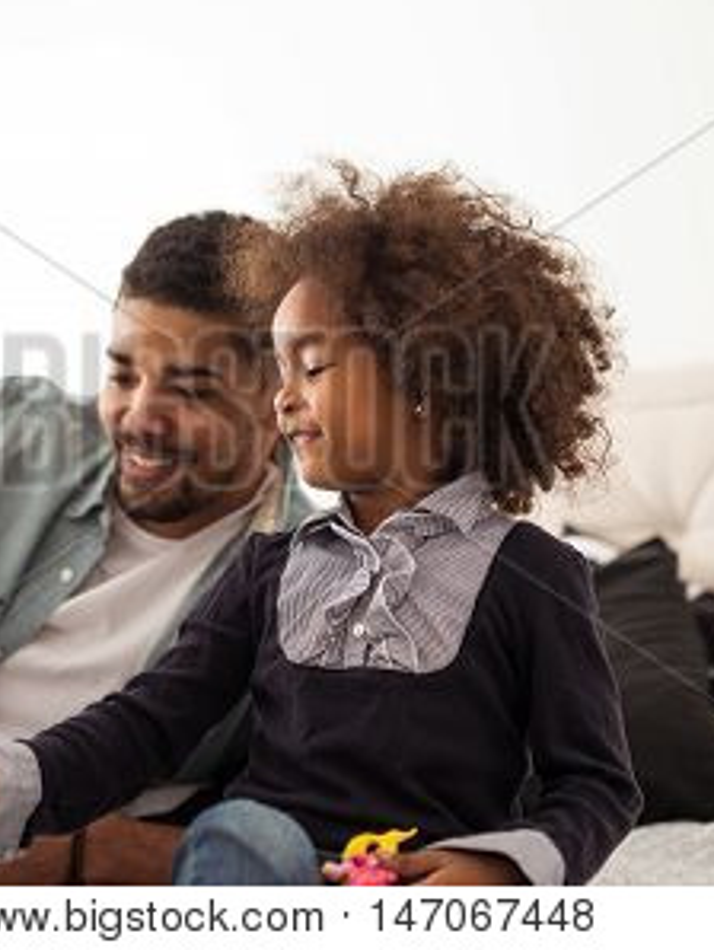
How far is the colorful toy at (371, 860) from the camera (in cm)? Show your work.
Endpoints: (326, 872), (417, 832)
Actual size ≈ 4.6 cm
Size in the image = √((417 - 326)² + (872 - 832)²) = 99 px
Focal length ≈ 1340 px
Depth = focal length × actual size / size in the image = 1340 × 4.6 / 99 = 62.3 cm
